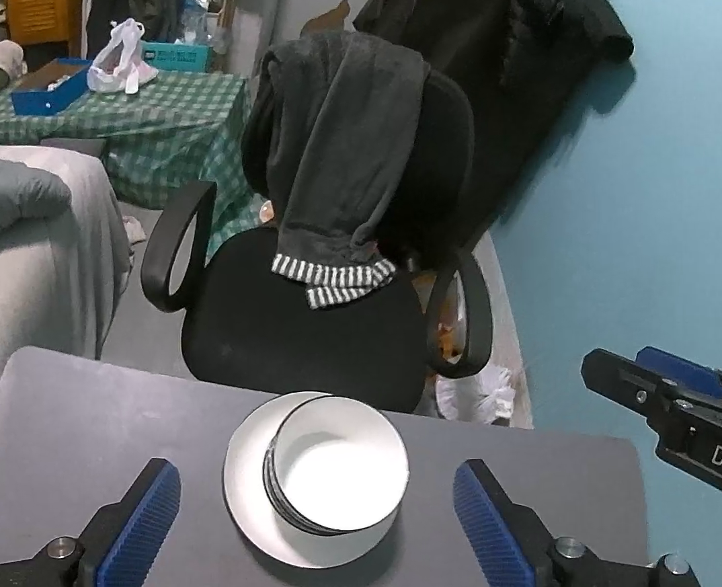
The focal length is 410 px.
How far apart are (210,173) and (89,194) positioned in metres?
0.506

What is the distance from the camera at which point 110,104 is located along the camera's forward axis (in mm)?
1162

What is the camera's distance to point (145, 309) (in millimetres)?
1171

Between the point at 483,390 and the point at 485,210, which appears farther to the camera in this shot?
the point at 485,210

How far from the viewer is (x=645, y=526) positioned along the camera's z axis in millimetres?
485

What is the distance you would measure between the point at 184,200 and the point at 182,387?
0.385m

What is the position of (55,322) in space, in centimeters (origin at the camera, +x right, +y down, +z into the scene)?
(-71.2, 4.4, 77.8)

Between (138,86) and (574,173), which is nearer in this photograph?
(574,173)

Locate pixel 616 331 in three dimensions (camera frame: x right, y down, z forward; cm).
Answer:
(50.1, 5.6, 69.7)

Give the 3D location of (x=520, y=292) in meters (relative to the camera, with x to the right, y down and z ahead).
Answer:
(0.422, -0.011, 1.038)

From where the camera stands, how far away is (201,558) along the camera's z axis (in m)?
0.307

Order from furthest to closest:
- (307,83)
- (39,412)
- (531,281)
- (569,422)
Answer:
(531,281), (569,422), (307,83), (39,412)

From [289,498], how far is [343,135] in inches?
25.68

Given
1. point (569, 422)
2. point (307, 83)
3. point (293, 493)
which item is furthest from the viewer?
point (569, 422)

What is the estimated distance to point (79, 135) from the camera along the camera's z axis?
111.8 cm

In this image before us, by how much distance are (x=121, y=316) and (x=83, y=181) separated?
17.91 inches

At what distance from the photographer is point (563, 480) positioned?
1.603 feet

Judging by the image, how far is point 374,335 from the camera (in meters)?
0.799

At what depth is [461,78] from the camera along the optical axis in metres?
0.843

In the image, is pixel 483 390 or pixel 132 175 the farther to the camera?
pixel 132 175

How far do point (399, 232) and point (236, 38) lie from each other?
1.823m

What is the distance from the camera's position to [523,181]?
1082mm

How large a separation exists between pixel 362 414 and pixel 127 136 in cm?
134.5
